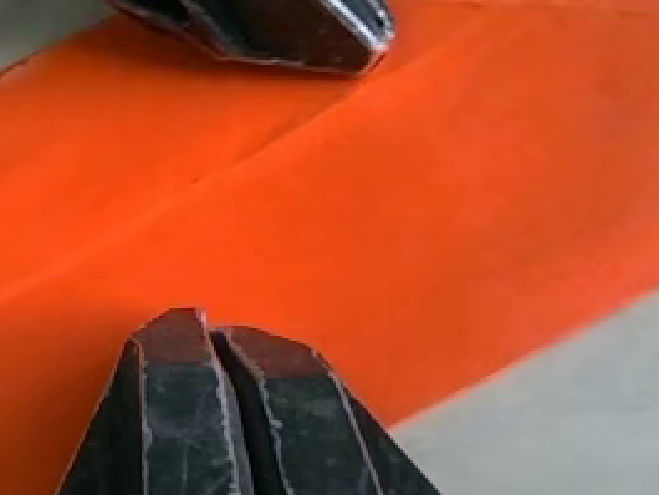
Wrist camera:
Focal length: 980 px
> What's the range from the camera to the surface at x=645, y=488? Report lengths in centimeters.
10 cm
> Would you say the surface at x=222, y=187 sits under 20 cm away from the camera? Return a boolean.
true
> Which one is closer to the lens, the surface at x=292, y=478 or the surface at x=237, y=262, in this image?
the surface at x=292, y=478
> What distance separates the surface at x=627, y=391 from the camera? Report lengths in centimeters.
10 cm
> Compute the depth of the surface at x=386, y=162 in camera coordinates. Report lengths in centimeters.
12 cm
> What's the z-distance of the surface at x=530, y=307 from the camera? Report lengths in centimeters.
11 cm
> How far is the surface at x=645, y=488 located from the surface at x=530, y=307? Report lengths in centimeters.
2 cm
